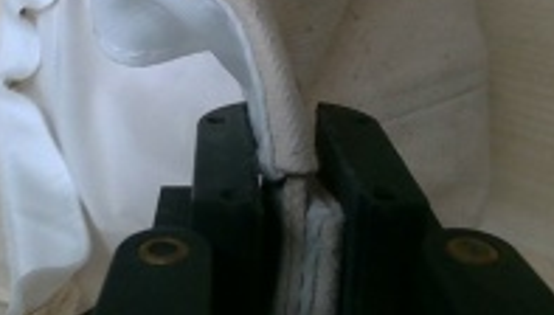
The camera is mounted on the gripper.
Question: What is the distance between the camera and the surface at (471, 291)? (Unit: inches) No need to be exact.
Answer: About 3 in.

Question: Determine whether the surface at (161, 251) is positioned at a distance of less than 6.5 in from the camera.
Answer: Yes.

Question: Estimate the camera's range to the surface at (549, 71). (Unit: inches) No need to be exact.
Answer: About 7 in.

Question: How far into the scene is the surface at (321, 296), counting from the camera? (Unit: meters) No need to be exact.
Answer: About 0.08 m.

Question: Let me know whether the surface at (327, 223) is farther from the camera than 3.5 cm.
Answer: Yes.

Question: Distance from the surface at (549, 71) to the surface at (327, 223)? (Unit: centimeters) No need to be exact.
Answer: About 11 cm.

